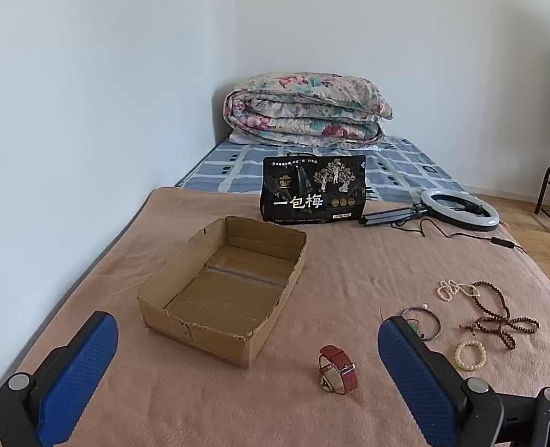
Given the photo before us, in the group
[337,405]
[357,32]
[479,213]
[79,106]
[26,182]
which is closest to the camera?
[337,405]

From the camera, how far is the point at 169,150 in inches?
34.68

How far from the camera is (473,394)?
0.06 meters

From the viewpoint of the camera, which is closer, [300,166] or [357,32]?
[300,166]

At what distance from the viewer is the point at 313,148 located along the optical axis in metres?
1.37

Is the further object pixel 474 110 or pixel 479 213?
pixel 474 110

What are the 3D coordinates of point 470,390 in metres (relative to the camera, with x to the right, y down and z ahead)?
(0.056, 0.046, 0.066)

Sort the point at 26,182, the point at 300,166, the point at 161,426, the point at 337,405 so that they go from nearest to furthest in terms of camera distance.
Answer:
the point at 161,426 < the point at 337,405 < the point at 26,182 < the point at 300,166

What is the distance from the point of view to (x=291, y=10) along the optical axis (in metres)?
1.48

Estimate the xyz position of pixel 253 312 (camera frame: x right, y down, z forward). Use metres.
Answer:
(-0.030, 0.129, 0.444)

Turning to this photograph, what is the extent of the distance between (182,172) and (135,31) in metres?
0.51

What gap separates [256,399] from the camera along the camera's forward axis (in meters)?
0.32

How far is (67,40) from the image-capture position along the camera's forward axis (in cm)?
37.4

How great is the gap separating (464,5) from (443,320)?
1977 mm

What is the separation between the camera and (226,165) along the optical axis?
1.12 m

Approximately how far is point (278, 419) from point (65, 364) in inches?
11.69

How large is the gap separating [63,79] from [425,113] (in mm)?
1871

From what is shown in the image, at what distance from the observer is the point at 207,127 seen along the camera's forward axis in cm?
124.5

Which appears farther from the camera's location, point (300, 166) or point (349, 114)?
point (349, 114)

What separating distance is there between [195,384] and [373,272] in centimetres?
36.2

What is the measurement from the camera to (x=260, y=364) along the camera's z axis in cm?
37.0

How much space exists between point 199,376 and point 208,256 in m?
0.24

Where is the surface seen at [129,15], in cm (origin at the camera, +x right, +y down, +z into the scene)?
(-31.4, -47.4, 54.0)
